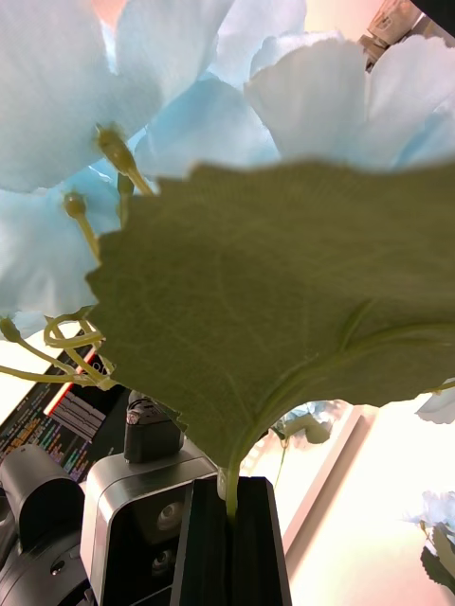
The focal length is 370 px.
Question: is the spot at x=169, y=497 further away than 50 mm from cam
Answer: Yes.

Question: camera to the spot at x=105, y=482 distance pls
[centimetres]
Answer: 11.3 cm.

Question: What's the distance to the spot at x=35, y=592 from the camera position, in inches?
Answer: 6.3 in.

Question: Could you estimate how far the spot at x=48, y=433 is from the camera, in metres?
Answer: 1.750 m.

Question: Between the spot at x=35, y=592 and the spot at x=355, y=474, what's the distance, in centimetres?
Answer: 51.4 cm.

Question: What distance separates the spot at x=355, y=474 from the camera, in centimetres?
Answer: 56.6 cm.

